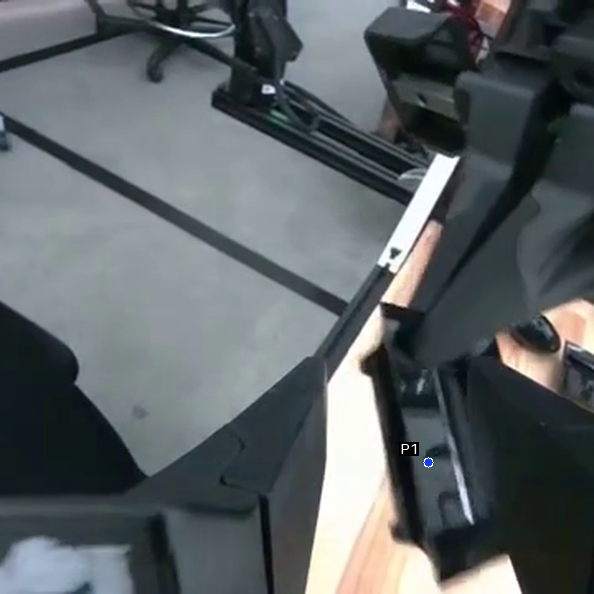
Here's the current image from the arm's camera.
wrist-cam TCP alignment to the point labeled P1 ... 0cm to the right, 2cm down
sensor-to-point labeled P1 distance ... 12cm
